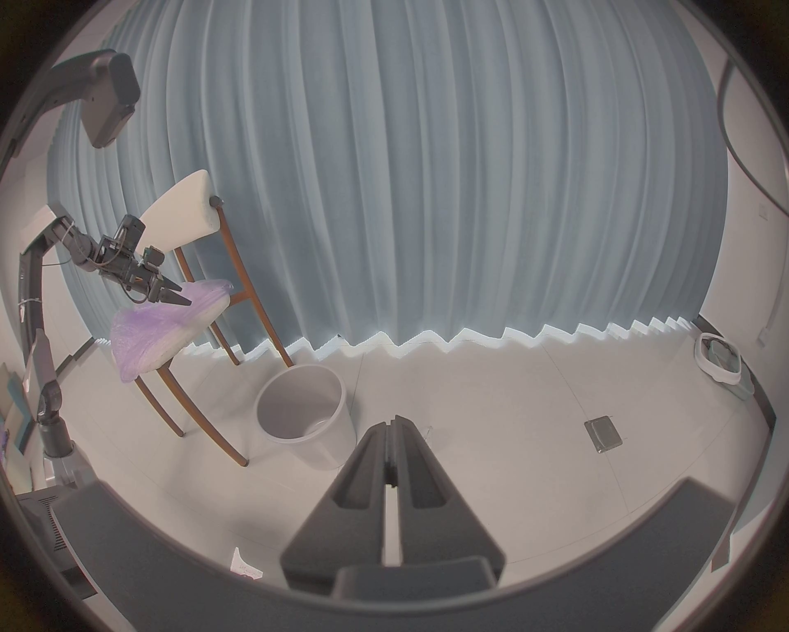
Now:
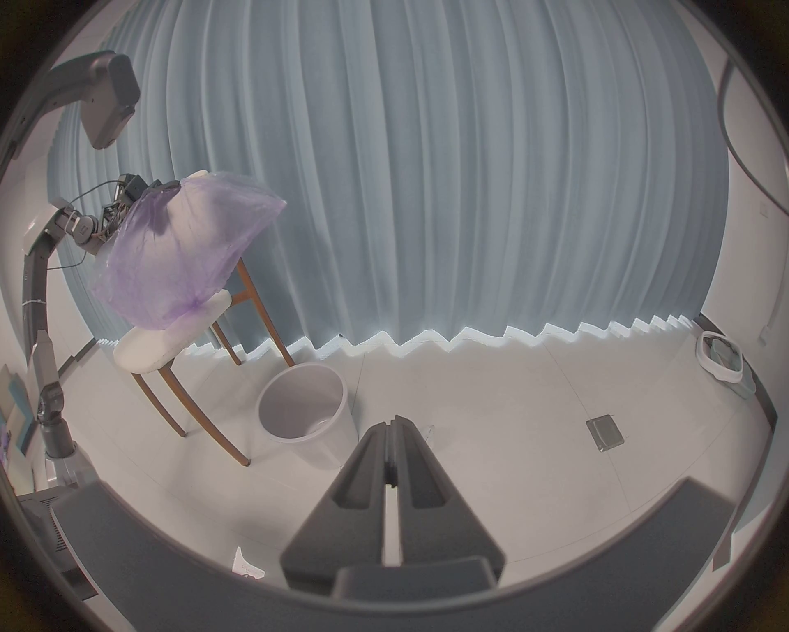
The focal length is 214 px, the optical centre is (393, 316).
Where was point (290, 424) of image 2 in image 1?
[288, 424]
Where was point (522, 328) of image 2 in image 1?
[520, 329]
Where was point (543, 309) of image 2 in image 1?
[541, 310]
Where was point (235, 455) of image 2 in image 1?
[233, 456]
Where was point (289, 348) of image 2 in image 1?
[287, 349]
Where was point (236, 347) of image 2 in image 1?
[234, 347]
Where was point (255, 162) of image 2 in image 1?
[254, 162]
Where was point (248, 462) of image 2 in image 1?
[246, 462]
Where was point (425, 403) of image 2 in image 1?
[423, 404]
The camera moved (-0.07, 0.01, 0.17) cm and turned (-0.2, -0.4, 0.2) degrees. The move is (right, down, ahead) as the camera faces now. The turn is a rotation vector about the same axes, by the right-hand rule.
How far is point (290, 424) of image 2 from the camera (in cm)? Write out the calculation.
Same point in image 1: (288, 424)
Lens distortion: too large to triangulate
Estimated depth ≈ 57.9 cm
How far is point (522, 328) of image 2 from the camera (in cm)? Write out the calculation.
Same point in image 1: (520, 329)
Lens distortion: too large to triangulate
Estimated depth ≈ 87.7 cm
